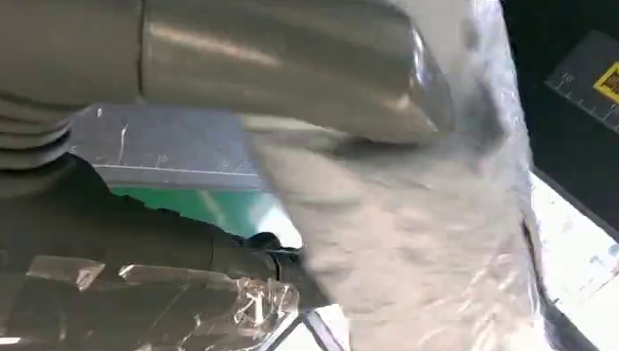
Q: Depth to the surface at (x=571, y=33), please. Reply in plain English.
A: About 11.0 inches from the camera.
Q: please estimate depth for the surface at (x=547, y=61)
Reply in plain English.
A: 11.4 inches from the camera.
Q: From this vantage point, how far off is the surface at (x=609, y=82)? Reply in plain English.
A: Around 10.5 inches.
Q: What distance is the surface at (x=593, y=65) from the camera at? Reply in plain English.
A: Around 10.7 inches.
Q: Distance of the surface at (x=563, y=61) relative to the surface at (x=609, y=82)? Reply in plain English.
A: The distance is about 1.3 inches.
